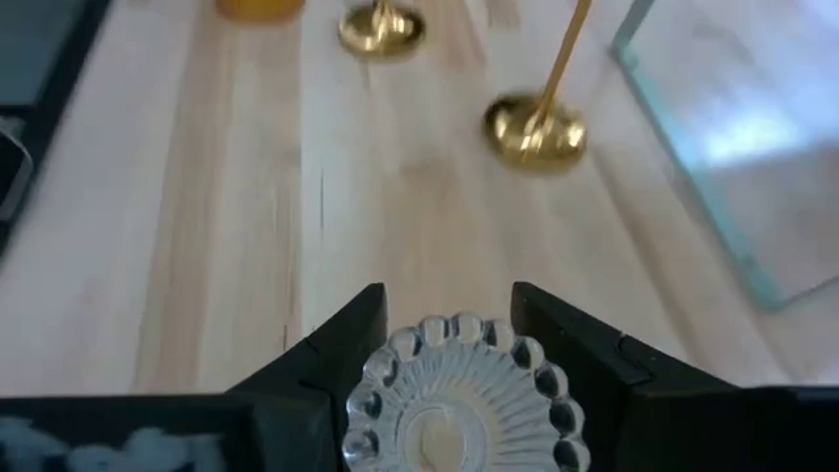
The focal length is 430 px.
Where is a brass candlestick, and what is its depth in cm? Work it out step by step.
Location: (383, 26)
Endpoints: (338, 29), (424, 29)
Size in pixels = 424 − 338 = 86 px
Real size ≈ 6.3 cm
Depth = focal length × real size / size in pixels = 430 × 6.3 / 86 = 31.5 cm
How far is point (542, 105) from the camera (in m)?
0.26
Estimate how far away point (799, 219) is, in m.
0.25
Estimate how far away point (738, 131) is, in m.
0.29
